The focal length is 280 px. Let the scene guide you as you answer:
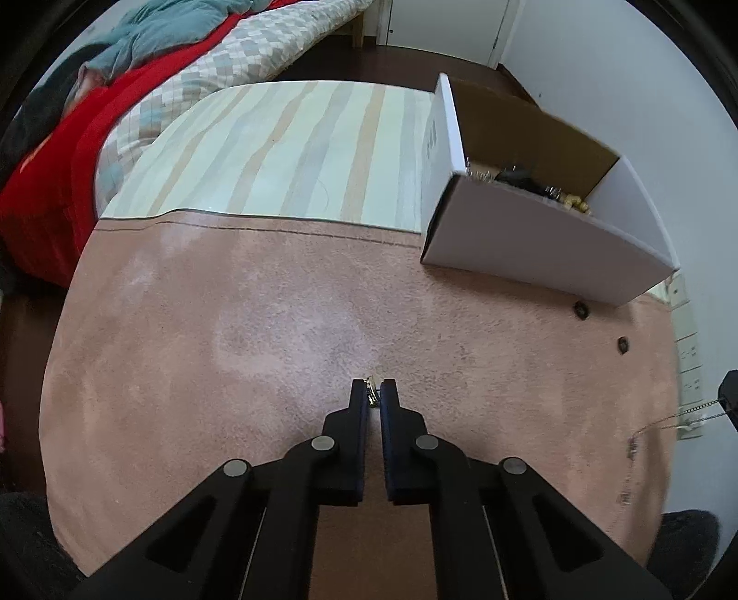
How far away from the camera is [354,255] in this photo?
16.0cm

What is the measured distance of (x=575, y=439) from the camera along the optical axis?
0.130 meters

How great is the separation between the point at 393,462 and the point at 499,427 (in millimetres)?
91

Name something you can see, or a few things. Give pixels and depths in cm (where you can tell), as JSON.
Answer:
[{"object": "pink blanket", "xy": [258, 333], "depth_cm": 13.9}, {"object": "small gold clasp", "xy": [372, 387]}]

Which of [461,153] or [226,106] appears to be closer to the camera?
[461,153]

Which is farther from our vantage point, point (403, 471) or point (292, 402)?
point (292, 402)

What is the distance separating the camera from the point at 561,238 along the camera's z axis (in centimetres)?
11.6

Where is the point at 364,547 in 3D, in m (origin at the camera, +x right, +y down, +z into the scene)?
(-0.003, 0.116, 0.105)

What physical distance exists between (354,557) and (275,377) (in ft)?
0.336

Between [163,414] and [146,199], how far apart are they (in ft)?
0.573

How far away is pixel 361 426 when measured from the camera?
0.084 metres

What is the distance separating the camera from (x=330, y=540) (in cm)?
10.5

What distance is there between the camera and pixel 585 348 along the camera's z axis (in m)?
0.152

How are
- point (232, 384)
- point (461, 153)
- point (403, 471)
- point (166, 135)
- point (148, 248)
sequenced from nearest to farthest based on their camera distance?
point (403, 471)
point (461, 153)
point (232, 384)
point (148, 248)
point (166, 135)

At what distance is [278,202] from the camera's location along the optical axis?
170mm

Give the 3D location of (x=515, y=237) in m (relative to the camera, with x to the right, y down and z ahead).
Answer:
(0.072, -0.038, 0.125)

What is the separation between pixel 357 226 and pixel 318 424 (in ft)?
0.377

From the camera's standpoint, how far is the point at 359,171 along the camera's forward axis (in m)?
0.186
